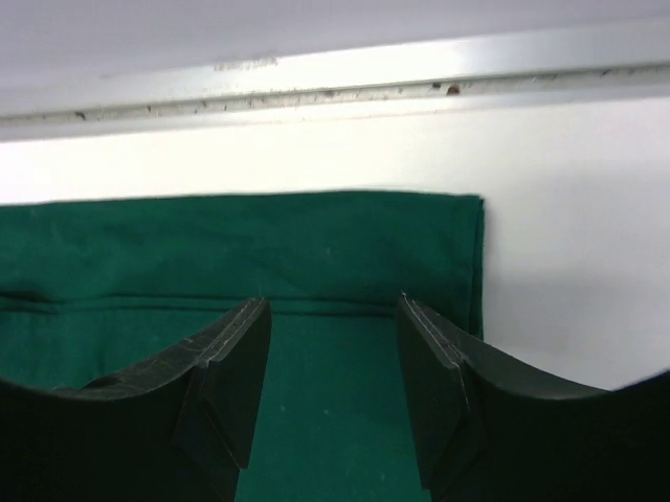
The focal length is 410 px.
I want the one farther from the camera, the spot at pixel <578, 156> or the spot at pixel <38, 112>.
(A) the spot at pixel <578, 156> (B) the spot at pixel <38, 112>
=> (B) the spot at pixel <38, 112>
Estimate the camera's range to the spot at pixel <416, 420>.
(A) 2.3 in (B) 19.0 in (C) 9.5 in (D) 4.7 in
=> (D) 4.7 in
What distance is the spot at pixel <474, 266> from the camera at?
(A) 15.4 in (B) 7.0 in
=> (B) 7.0 in
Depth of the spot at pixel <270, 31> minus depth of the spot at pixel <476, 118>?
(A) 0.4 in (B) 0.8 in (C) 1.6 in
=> (C) 1.6 in
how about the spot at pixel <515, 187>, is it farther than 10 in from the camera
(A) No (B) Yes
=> (A) No
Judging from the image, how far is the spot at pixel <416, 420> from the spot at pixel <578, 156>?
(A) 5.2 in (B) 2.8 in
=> (A) 5.2 in
